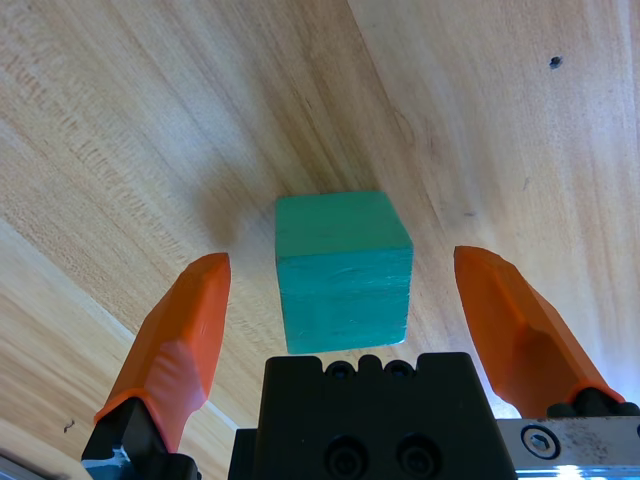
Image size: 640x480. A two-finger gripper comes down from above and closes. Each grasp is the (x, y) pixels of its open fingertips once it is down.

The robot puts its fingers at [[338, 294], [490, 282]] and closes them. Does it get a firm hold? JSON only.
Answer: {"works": false, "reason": "finger_hits_object"}

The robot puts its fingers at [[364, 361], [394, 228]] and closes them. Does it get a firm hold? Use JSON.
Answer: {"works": false, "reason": "finger_hits_object"}

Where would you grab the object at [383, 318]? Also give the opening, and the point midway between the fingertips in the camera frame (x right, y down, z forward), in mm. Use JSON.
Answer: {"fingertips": [[249, 259], [417, 246]], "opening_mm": 63, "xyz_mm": [6, 4, 147]}

